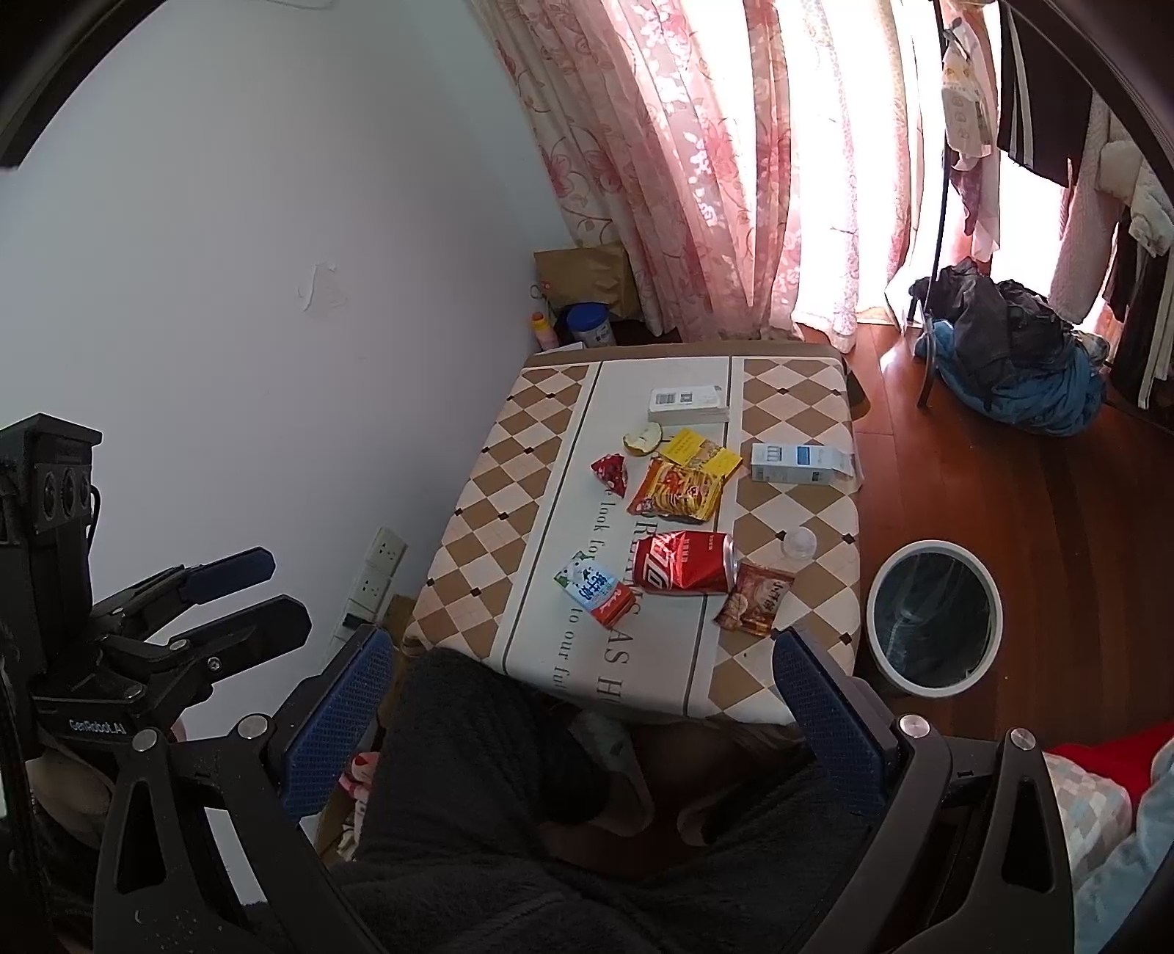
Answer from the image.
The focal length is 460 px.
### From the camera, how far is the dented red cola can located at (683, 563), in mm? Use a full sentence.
The range from the camera to the dented red cola can located at (683, 563) is 476 mm.

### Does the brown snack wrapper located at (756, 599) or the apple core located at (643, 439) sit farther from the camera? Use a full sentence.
Between the apple core located at (643, 439) and the brown snack wrapper located at (756, 599), the one that lies farther from the camera is the apple core.

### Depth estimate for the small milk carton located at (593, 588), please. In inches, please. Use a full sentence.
The small milk carton located at (593, 588) is at a depth of 20.2 in.

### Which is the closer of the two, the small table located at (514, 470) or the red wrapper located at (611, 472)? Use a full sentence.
Checking the small table located at (514, 470) against the red wrapper located at (611, 472), the one with less depth is the red wrapper.

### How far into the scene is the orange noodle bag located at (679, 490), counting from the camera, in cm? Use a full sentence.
From the lens, the orange noodle bag located at (679, 490) is about 56.5 cm away.

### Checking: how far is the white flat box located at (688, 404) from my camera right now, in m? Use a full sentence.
The white flat box located at (688, 404) appears at a camera distance of 0.616 m.

